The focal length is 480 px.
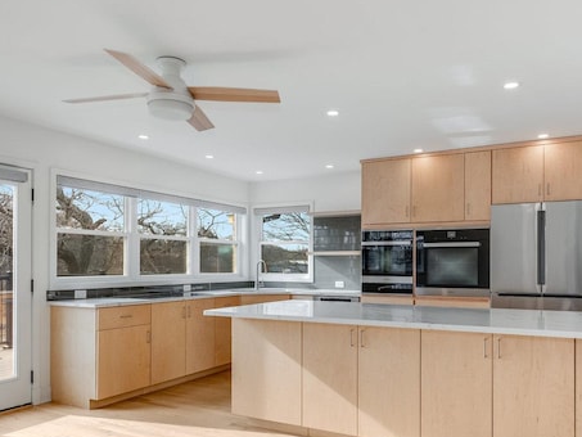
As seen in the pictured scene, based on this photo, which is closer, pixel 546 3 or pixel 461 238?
pixel 546 3

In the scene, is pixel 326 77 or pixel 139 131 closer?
pixel 326 77

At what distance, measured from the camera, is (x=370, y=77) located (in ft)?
10.1

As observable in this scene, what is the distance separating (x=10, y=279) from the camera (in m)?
4.11

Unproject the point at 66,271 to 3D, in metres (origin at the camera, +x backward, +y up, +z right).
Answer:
(-4.60, -0.51, -2.10)

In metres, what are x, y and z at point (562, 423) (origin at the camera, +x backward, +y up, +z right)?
(-2.45, -1.11, 1.47)

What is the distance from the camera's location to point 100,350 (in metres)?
4.07

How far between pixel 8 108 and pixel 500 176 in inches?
169

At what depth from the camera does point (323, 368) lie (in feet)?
10.5

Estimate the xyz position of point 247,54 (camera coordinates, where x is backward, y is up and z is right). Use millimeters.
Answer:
(-2776, 912, -240)

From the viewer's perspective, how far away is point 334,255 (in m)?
6.04

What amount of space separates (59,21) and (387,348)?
2.54 metres

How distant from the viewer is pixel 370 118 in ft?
12.9

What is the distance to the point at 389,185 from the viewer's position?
5.21 meters

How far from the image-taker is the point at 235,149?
5.05m

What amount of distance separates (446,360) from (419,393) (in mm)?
272

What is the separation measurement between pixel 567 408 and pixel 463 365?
0.57 metres

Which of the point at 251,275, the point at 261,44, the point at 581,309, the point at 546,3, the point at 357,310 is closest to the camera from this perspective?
the point at 546,3

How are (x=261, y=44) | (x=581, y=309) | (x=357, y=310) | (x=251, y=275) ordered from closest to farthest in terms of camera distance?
(x=261, y=44) → (x=357, y=310) → (x=581, y=309) → (x=251, y=275)

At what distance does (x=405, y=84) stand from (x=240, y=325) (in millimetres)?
2054

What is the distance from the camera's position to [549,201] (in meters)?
4.36

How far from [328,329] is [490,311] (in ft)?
3.75
